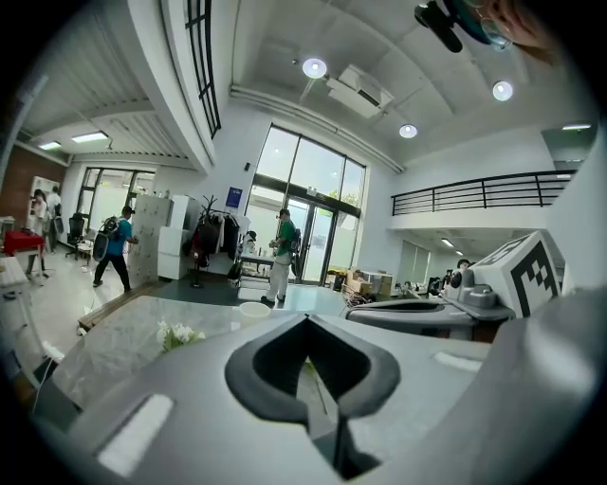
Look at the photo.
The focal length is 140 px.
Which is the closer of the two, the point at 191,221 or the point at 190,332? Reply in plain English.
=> The point at 190,332 is nearer the lens.
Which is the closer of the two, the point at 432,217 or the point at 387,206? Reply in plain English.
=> The point at 432,217 is nearer the lens.
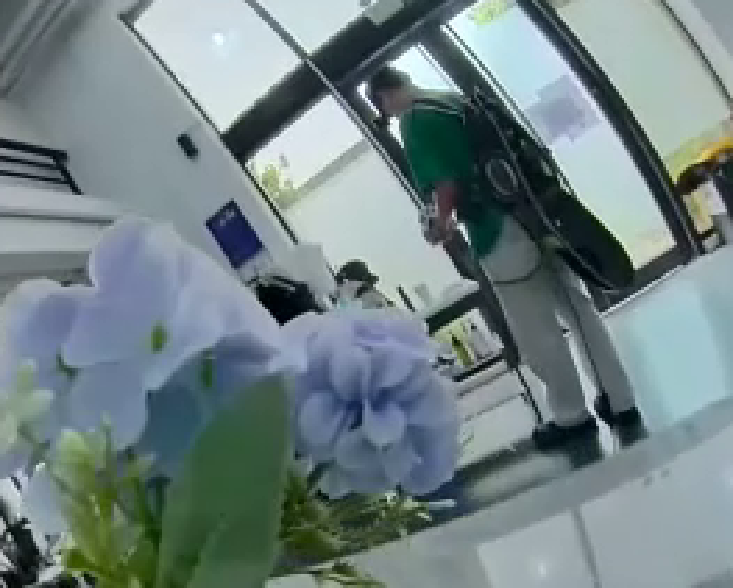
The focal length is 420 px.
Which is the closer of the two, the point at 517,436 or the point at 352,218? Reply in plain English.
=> The point at 517,436 is nearer the lens.
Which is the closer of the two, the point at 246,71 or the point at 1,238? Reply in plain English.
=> The point at 1,238 is nearer the lens.
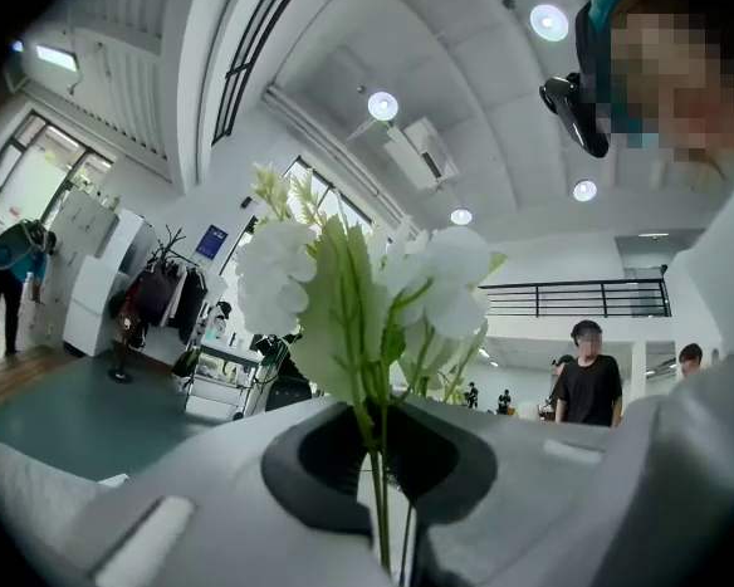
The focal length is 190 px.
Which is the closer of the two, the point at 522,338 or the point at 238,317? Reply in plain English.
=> The point at 238,317 is nearer the lens.
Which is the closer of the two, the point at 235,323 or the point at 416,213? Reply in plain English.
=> The point at 235,323 is nearer the lens.
